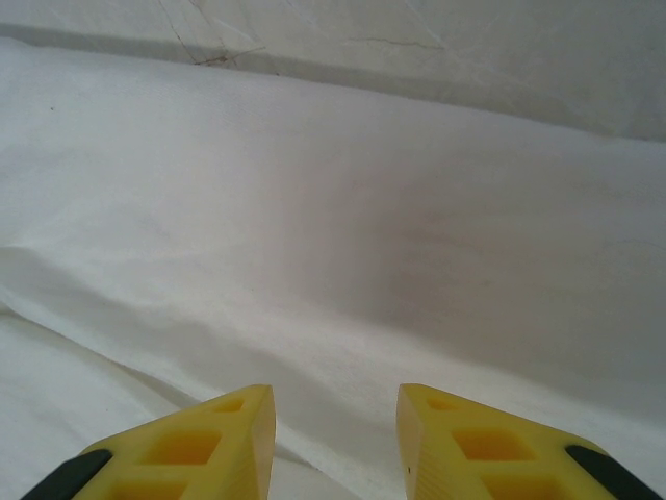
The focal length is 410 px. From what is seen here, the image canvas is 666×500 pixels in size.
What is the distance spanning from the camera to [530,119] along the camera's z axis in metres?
0.09

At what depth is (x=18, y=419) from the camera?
0.20 metres

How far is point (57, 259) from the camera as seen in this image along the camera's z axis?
0.16 m

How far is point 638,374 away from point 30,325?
0.717 ft

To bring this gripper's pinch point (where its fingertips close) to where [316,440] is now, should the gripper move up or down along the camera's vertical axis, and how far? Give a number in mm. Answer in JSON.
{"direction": "down", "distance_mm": 26}

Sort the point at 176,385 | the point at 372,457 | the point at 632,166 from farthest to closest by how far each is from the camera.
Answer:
the point at 176,385, the point at 372,457, the point at 632,166

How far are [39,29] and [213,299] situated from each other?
11.1 centimetres

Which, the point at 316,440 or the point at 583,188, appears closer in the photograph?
the point at 583,188

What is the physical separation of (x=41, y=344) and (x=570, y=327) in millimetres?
201

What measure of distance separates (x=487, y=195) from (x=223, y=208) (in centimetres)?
7.7

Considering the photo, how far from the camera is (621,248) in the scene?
9.0cm

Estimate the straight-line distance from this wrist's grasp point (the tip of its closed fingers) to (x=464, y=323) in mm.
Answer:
41

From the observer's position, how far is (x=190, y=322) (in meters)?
0.14

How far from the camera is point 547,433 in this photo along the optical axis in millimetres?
66

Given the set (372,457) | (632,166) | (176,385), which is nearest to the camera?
(632,166)

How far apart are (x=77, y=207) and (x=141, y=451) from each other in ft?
0.39

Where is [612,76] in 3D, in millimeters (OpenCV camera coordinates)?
(59, -36, 83)

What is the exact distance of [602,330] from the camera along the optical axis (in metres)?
0.10

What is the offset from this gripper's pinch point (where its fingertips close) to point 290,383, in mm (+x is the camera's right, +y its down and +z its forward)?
(-14, 8, 39)

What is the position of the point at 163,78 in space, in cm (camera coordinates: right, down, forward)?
(-5.0, -5.3, 12.5)

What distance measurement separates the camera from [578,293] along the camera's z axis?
95mm

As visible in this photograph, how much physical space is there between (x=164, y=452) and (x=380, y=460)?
0.08 meters

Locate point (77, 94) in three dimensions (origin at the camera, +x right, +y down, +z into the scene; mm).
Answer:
(-86, -54, 139)

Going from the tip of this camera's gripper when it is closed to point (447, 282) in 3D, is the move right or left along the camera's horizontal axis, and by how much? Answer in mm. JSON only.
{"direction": "right", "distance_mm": 30}

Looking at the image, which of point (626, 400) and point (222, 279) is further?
point (222, 279)

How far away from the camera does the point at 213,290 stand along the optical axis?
0.444 feet

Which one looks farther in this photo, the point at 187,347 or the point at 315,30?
the point at 187,347
